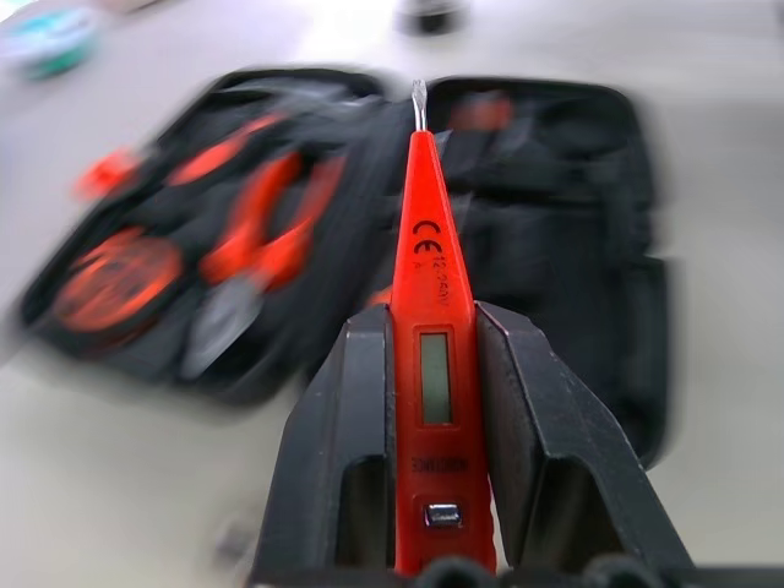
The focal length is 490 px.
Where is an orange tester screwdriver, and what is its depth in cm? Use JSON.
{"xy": [442, 489], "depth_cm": 8.0}
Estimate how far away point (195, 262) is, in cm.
23.8
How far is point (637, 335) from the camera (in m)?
0.190
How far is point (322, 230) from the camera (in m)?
0.235
